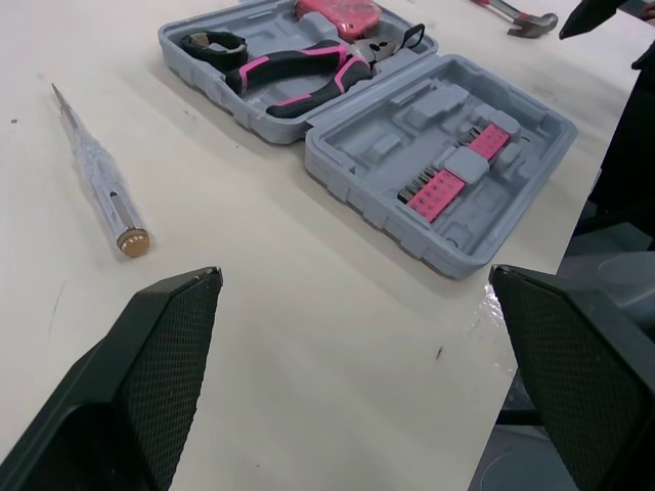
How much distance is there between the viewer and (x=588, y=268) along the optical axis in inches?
15.24

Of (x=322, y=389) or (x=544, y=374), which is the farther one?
(x=322, y=389)

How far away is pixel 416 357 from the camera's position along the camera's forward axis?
178 mm

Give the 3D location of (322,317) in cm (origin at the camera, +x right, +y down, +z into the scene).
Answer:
(-0.2, 3.1, 17.9)

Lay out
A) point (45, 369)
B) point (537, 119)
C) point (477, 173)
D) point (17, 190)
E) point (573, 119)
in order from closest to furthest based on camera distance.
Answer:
point (45, 369)
point (17, 190)
point (477, 173)
point (537, 119)
point (573, 119)

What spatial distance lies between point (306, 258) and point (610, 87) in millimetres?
431

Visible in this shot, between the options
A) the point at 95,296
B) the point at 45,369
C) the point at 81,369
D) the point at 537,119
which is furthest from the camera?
the point at 537,119

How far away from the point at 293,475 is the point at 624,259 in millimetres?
378

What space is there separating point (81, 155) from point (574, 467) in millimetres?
225

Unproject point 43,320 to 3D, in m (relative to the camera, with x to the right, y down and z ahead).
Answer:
(-0.110, 0.027, 0.153)

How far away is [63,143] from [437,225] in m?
0.203

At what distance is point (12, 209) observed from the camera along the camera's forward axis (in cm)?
17.9

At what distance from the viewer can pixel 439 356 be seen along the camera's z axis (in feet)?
0.591

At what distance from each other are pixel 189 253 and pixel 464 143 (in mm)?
187

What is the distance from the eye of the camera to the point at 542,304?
0.260 ft

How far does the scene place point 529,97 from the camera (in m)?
0.312

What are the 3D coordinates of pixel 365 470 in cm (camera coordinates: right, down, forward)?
(1.4, 8.1, 14.7)

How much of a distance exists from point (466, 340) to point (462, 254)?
1.59 inches

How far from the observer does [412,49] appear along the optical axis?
33.2cm

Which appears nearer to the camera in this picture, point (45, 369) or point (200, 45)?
point (45, 369)

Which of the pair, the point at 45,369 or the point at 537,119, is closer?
the point at 45,369

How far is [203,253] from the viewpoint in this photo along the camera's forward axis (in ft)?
0.611

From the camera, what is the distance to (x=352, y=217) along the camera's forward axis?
0.712ft
